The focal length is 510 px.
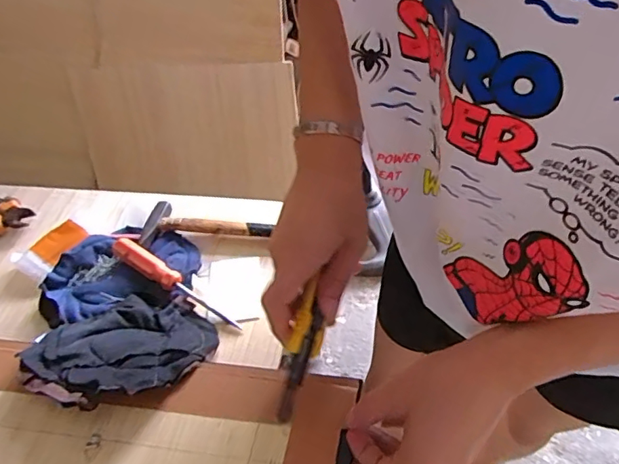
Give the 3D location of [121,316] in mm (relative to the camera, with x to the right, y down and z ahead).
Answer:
(-181, 84, 517)

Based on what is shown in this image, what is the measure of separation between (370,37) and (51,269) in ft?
1.52

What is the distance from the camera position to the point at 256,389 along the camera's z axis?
0.43 meters

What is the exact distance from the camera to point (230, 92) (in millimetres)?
1118

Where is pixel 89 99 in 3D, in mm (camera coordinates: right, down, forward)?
(-454, -276, 1133)

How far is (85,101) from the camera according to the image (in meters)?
1.15

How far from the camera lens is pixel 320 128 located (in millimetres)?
402

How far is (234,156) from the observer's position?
1120 mm

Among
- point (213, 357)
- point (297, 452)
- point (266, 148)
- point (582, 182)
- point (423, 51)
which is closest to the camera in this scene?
point (582, 182)

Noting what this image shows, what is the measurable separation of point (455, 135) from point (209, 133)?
0.94m

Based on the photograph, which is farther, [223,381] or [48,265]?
[48,265]

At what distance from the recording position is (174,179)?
115.2 cm

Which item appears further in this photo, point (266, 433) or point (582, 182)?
point (266, 433)

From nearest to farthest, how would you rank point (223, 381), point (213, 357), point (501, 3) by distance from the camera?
1. point (501, 3)
2. point (223, 381)
3. point (213, 357)

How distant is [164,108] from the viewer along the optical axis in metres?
1.14

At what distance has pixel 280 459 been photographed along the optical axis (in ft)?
1.26

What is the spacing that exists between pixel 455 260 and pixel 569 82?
0.564 feet

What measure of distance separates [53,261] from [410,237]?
1.349 ft

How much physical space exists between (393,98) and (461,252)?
0.11 m

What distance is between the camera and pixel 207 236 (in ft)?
1.98

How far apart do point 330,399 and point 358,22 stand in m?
0.28

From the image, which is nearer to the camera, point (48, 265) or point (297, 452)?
point (297, 452)

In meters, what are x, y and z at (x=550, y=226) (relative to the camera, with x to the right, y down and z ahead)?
(0.125, -0.003, 0.252)
